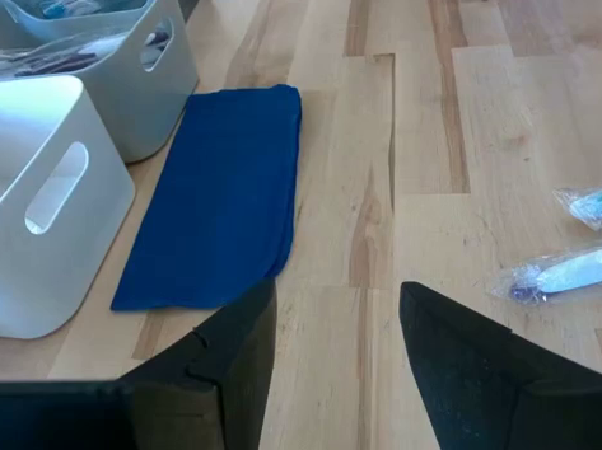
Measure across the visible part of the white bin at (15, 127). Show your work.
Physical span: about 15.2 cm
Edge pixels: (12, 80), (12, 336)
Span in the image = 336 - 80 = 256 px
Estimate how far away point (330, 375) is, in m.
0.19
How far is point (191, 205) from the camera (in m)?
0.27
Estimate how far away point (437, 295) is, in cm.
9.5
